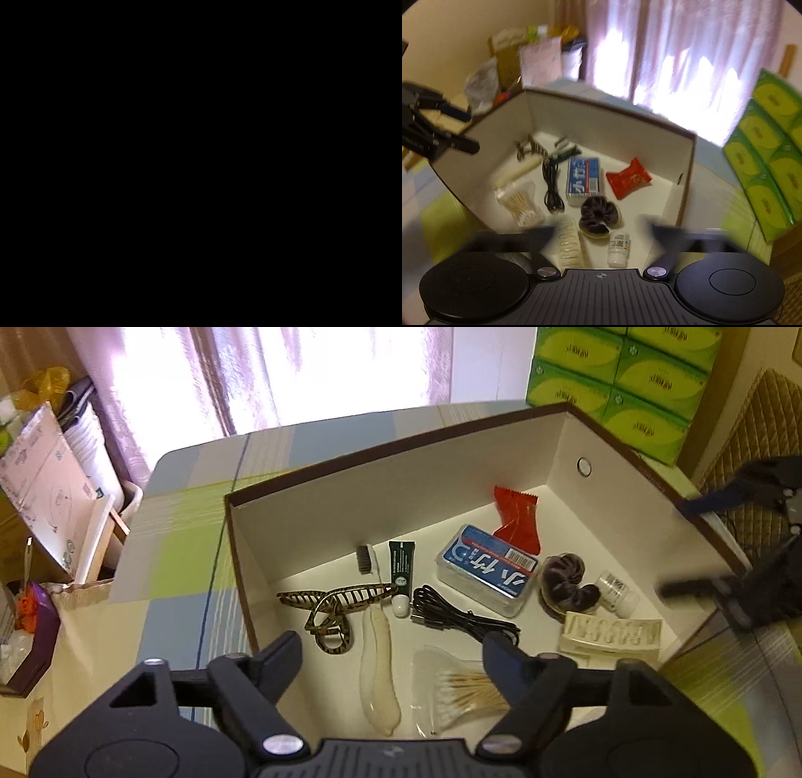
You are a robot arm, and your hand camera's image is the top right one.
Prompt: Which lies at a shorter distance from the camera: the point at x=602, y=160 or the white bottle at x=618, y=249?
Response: That's the white bottle at x=618, y=249.

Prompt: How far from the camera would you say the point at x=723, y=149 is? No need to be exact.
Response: Approximately 379 mm.

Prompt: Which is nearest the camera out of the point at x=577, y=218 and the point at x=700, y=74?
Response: Pretty sure it's the point at x=577, y=218.

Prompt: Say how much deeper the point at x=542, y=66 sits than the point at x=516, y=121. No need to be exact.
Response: My estimate is 713 mm.

